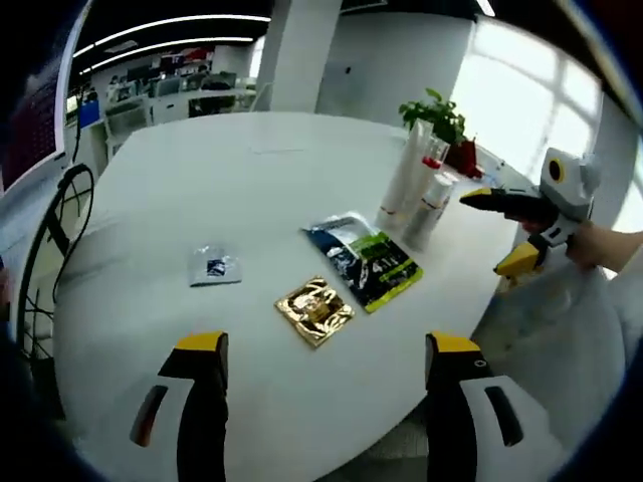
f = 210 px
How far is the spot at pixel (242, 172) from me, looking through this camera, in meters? 0.405 meters
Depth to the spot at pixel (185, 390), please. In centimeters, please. 12.1 centimeters
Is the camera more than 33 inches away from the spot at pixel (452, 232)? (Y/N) N
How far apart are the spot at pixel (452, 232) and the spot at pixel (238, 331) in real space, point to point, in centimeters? 44.2 centimeters
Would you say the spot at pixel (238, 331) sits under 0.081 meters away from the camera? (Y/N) N
